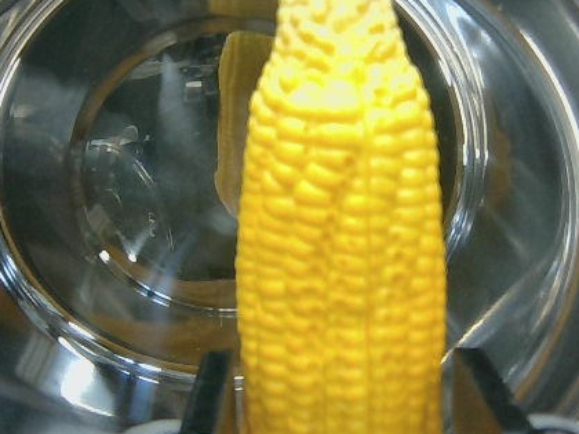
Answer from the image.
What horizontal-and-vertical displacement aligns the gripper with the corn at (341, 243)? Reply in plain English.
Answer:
Move 0.2cm left and 4.1cm up.
